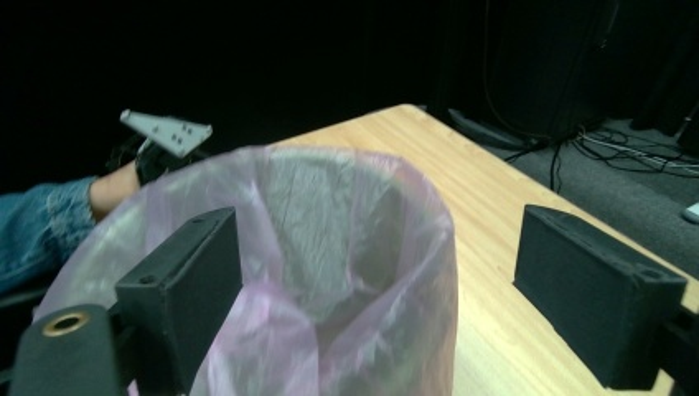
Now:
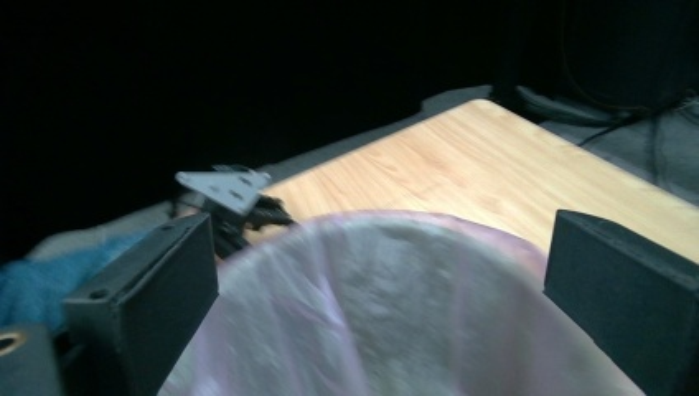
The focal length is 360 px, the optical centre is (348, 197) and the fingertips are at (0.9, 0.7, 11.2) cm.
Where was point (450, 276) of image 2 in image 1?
[351, 193]
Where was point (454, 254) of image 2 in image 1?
[355, 176]
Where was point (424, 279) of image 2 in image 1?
[331, 196]
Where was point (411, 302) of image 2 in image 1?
[319, 212]
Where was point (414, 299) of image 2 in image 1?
[322, 210]
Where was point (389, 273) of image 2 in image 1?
[305, 191]
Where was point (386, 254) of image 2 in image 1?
[304, 178]
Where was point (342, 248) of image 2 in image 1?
[269, 171]
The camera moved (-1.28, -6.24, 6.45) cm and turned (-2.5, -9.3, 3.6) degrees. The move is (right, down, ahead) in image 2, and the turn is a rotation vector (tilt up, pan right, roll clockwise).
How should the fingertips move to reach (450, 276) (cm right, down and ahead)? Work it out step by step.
Same point in image 1: (351, 193)
Lens distortion: small
Without the rotation = (351, 193) rotated by (2.5, 9.3, -3.6) degrees = (409, 175)
Parallax in y = 175 − 276 = -101 px
Pixels from centre = 175 − 197 = -22 px
Depth = (focal length × move down − pixels from centre × move ahead) / parallax = (360 × (-6.24) − (-22) × 6.45) / (-101) = (-2246.4 − (-141.9)) / (-101) = -2104.5 / (-101) = 20.8 cm
Right of the camera = (x − centre x) × depth / focal length = (450 − 348) × 20.8 / 360 = 5.9 cm
Down from the camera = (y − centre y) × depth / focal length = (276 − 197) × 20.8 / 360 = 4.6 cm
From the fingertips = (right, down, depth) − fingertips = (5.9, 4.6, 20.8) − (0.9, 0.7, 11.2) = (5.0, 3.9, 9.6) cm
Would the fingertips close on that exact spot? no
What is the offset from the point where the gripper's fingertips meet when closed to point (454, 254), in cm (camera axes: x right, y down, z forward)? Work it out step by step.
Same point in image 1: (355, 176)
Lens distortion: small
Without the rotation = (355, 176) rotated by (2.5, 9.3, -3.6) degrees = (412, 157)
Parallax in y = 157 − 254 = -97 px
Pixels from centre = 157 − 197 = -40 px
Depth = (focal length × move down − pixels from centre × move ahead) / parallax = (360 × (-6.24) − (-40) × 6.45) / (-97) = (-2246.4 − (-258)) / (-97) = -1988.4 / (-97) = 20.5 cm
Right of the camera = (x − centre x) × depth / focal length = (454 − 348) × 20.5 / 360 = 6.0 cm
Down from the camera = (y − centre y) × depth / focal length = (254 − 197) × 20.5 / 360 = 3.2 cm
From the fingertips = (right, down, depth) − fingertips = (6.0, 3.2, 20.5) − (0.9, 0.7, 11.2) = (5.1, 2.5, 9.3) cm
Would the fingertips close on that exact spot? no
